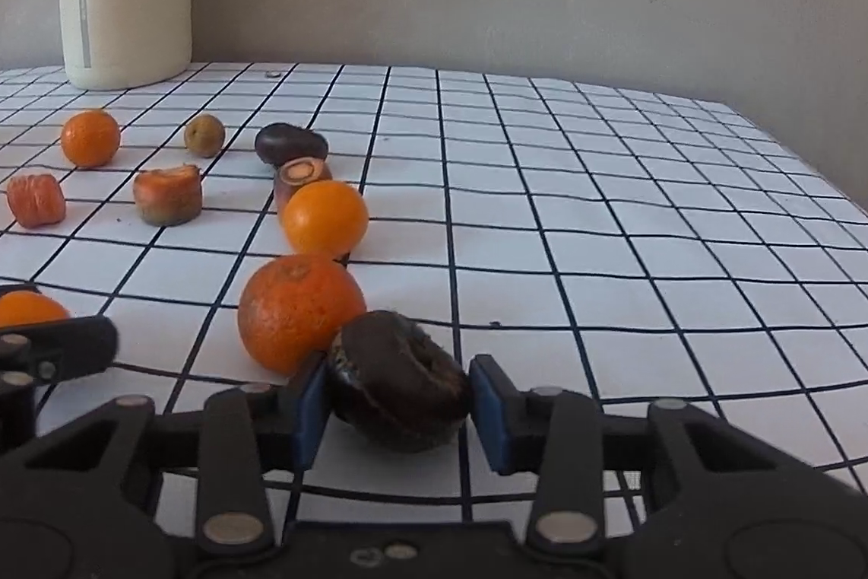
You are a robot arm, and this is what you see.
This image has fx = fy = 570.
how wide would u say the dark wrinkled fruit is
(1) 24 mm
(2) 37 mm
2
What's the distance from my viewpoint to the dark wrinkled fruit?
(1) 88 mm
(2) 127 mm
2
